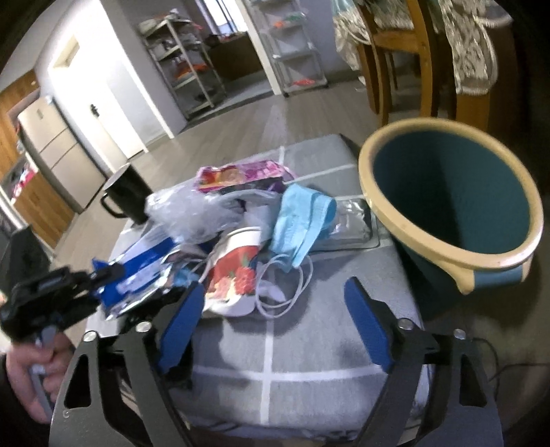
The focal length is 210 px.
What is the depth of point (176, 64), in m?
1.761
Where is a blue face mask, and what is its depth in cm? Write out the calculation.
Pixel: (303, 220)
Edges: (292, 267), (314, 189)
Size in the image = sqrt((314 - 292)**2 + (267 - 189)**2) = 81 px
Actual size ~ 7.3 cm
Depth = focal length * actual size / size in the image = 210 * 7.3 / 81 = 18.9 cm
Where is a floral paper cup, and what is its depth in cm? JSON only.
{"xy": [237, 272], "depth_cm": 17.7}
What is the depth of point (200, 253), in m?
0.218
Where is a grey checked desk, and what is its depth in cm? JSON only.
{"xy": [309, 344], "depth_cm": 15.6}
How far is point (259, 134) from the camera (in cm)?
104.6
